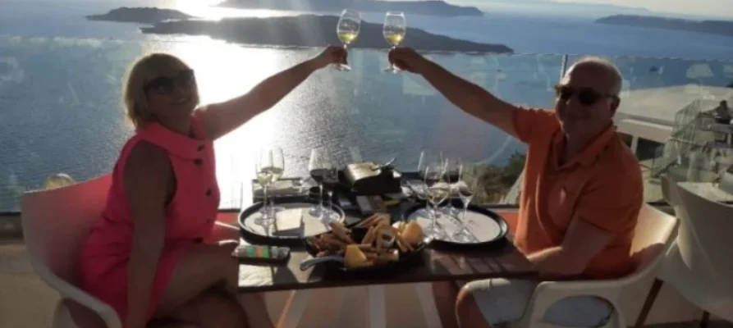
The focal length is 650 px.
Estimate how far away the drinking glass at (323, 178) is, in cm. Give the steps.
Opposite edges: (321, 147), (325, 222)
Actual size ≈ 25.8 cm
Size in pixels = sqrt((325 - 321)^2 + (222 - 147)^2) = 75 px
Distance from the camera = focal length * actual size / size in pixels = 650 * 25.8 / 75 = 223.6 cm
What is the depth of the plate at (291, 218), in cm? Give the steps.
Opposite edges: (237, 222), (343, 222)
Actual size ≈ 32.2 cm
Size in pixels = 343 - 237 = 106 px
Distance from the camera = focal length * actual size / size in pixels = 650 * 32.2 / 106 = 197.5 cm
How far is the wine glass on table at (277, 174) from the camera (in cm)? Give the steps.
Opposite edges: (277, 146), (278, 211)
Actual size ≈ 21.4 cm
Size in pixels = sqrt((278 - 277)^2 + (211 - 146)^2) = 65 px
Distance from the camera = focal length * actual size / size in pixels = 650 * 21.4 / 65 = 214.0 cm
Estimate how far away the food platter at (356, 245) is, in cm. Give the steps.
Opposite edges: (309, 251), (429, 240)
Actual size ≈ 32.3 cm
Size in pixels = sqrt((429 - 309)^2 + (251 - 240)^2) = 121 px
Distance from the camera = focal length * actual size / size in pixels = 650 * 32.3 / 121 = 173.5 cm
